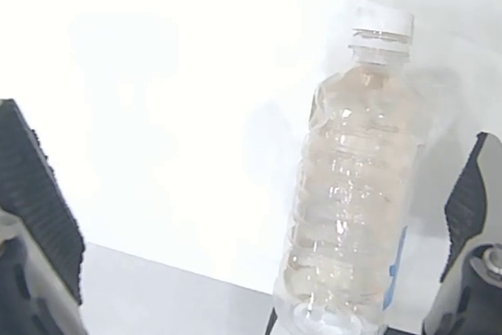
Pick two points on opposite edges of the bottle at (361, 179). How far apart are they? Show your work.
Physical span ≈ 5.8 cm
Endpoints: (300, 167), (410, 190)
Span in the image = √((410 - 300)² + (190 - 167)²) = 112 px
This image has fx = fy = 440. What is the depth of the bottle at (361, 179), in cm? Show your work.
Distance = focal length × physical span / span in the image = 440 × 5.8 / 112 = 22.8 cm
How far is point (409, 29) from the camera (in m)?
0.229
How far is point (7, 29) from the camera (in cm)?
30.1
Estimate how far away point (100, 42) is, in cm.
29.1
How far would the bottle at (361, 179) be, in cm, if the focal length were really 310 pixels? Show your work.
Distance = focal length × physical span / span in the image = 310 × 5.8 / 112 = 16.1 cm
